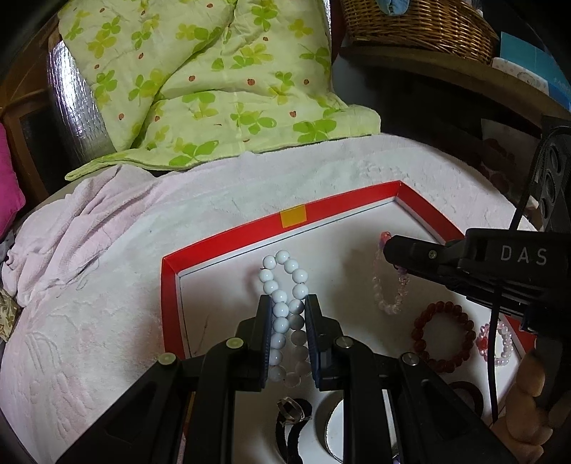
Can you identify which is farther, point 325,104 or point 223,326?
point 325,104

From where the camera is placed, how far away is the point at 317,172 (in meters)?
0.312

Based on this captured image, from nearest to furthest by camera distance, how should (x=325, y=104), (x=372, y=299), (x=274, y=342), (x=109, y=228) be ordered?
(x=274, y=342)
(x=372, y=299)
(x=109, y=228)
(x=325, y=104)

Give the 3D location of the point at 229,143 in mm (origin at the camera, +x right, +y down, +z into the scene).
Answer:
(-113, -204, 399)

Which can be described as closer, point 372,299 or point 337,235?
point 372,299

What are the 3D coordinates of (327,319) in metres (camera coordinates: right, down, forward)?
(0.019, 0.035, 0.095)

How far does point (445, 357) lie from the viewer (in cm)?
11.3

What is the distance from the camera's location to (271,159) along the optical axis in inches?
14.00

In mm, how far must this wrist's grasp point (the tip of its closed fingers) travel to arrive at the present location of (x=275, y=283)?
12

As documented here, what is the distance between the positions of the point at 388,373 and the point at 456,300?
0.464 feet

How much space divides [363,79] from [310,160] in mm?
656

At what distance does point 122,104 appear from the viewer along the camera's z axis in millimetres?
383

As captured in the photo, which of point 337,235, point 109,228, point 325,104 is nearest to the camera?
point 337,235

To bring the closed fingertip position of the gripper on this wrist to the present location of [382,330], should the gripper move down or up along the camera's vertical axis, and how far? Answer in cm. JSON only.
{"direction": "down", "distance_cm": 2.7}

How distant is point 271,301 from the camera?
4.61 inches

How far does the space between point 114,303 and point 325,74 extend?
74.8cm

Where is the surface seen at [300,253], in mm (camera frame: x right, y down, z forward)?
(13, 8, 193)

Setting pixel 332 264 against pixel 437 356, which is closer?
pixel 437 356

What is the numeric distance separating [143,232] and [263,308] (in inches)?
9.68

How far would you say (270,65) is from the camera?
450 mm

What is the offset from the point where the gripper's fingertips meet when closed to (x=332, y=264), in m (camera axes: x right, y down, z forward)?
(0.041, -0.018, 0.053)

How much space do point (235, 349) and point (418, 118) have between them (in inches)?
37.60

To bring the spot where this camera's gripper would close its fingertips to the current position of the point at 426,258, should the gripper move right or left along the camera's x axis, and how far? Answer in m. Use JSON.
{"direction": "right", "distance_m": 0.079}

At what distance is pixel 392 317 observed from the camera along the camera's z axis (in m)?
0.145

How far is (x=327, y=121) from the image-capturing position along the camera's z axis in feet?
1.345

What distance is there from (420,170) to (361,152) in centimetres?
11.6

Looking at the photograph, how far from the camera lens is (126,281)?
20.1cm
